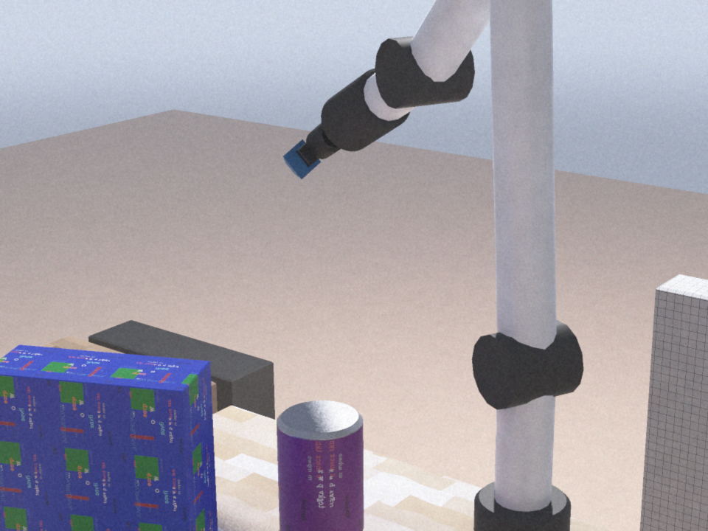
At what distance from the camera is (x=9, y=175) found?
582.6cm

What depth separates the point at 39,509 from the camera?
3.302ft

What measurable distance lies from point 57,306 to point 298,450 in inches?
126.34

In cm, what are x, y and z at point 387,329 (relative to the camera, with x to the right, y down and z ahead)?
(10.1, 19.1, 396.4)

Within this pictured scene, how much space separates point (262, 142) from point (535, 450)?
17.671 feet

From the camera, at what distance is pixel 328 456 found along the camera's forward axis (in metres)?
1.098

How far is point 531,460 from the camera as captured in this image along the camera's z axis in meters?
1.104

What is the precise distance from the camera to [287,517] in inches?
44.49

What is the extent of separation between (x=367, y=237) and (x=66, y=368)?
3.895 m

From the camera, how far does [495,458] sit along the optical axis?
1130 millimetres

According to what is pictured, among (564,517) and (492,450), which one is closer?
(564,517)

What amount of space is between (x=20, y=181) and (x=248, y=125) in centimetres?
144.9

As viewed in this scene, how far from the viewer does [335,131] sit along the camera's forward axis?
1.303 m

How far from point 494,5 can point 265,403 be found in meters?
2.271

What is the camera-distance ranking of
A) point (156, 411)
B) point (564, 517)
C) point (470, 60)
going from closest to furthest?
point (156, 411)
point (564, 517)
point (470, 60)

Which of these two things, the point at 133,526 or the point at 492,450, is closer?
the point at 133,526

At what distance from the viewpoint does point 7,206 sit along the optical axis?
5.333 meters

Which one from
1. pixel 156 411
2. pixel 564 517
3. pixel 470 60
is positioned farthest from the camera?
pixel 470 60

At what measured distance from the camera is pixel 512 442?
3.620ft

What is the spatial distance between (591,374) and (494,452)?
57.2 centimetres

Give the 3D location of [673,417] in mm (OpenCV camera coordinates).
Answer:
(526, 250, 2171)

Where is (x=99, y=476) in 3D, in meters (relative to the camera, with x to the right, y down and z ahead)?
(-0.189, 0.157, 0.984)
